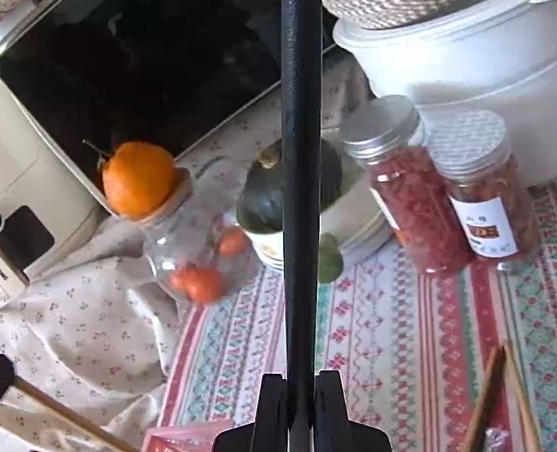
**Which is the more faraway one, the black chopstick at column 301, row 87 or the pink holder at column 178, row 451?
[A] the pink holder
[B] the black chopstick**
A

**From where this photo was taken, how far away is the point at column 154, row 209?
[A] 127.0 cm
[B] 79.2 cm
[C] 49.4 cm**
C

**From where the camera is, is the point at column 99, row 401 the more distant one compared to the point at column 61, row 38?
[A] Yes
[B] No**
A

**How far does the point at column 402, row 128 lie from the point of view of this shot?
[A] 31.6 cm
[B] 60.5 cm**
A

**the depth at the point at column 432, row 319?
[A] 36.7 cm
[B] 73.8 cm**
A

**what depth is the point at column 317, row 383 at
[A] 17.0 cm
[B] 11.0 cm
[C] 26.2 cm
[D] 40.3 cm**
B

